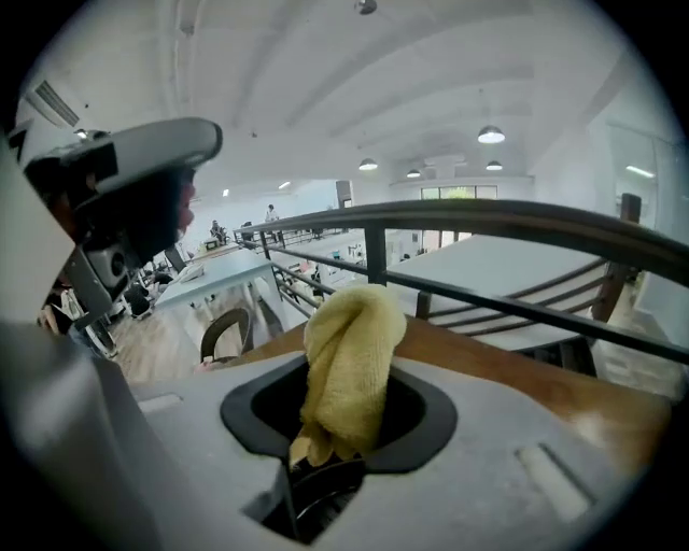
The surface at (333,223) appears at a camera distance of 0.62 m.
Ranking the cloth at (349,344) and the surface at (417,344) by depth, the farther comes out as the surface at (417,344).
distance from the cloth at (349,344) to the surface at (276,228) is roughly 1.19 m
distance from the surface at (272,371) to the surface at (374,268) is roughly 0.51 m
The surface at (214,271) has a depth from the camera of 1.04 m.
